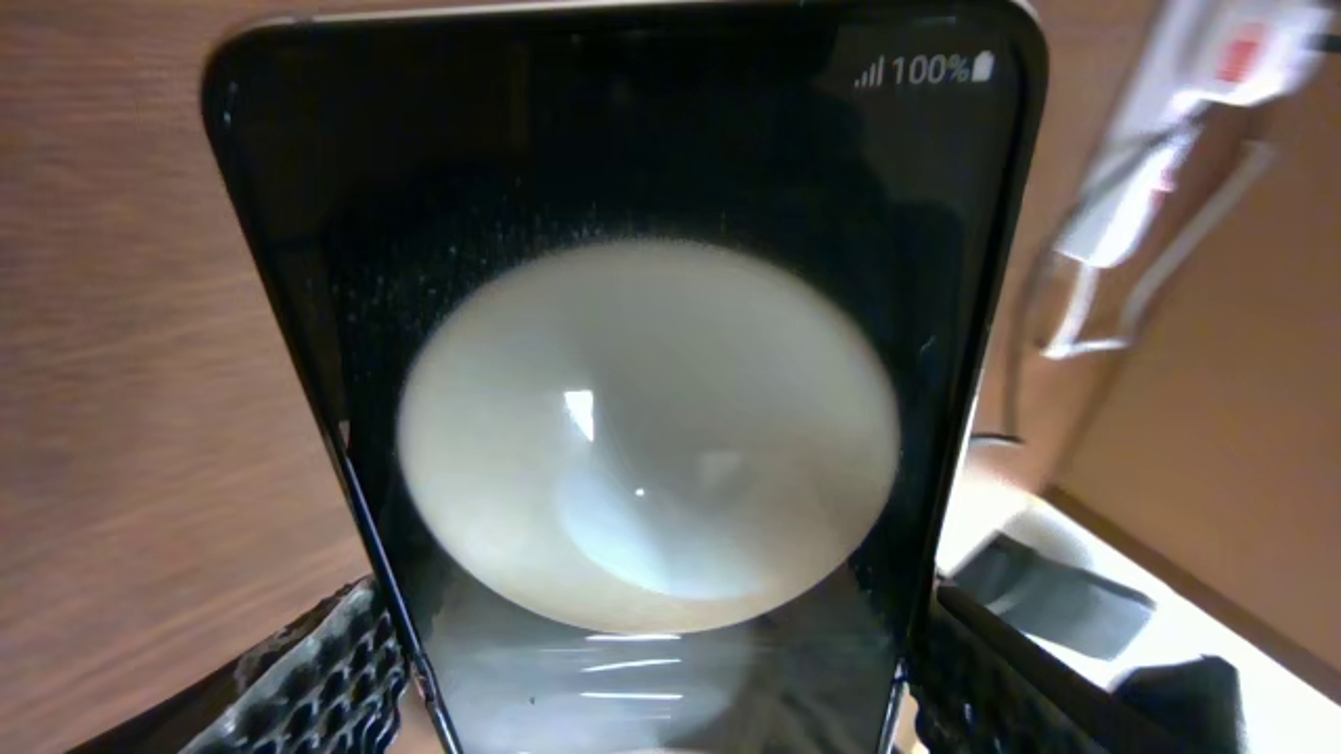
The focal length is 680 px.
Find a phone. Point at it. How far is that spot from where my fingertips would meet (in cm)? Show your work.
Where the fingertips would meet: pixel (665, 619), depth ≈ 9.5 cm
Phone: pixel (449, 143), depth ≈ 6.0 cm
Ahead = object depth - fingertip depth = 6.0 - 9.5 = -3.5 cm
Right of the fingertips ≈ -1.9 cm
Down from the fingertips ≈ -5.4 cm
Total distance = √(ahead² + right² + down²) = √((-3.5)² + (-1.9)² + (-5.4)²) = 6.7 cm
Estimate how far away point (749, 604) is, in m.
0.085
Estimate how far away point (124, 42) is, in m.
0.098
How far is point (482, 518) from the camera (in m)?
0.078
